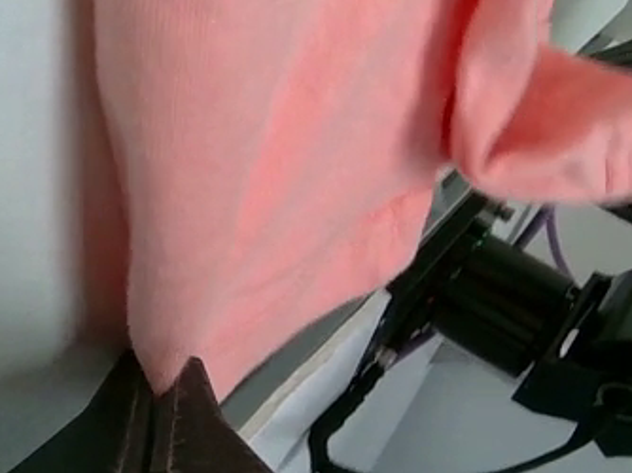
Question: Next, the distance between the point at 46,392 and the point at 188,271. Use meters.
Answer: around 0.033 meters

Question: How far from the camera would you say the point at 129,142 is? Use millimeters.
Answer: around 98 millimeters

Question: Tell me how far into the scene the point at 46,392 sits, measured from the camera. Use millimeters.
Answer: around 121 millimeters

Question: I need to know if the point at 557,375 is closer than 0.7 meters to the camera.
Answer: yep

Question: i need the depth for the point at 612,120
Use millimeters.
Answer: around 203 millimeters

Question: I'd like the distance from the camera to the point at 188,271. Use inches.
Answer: around 4.7 inches

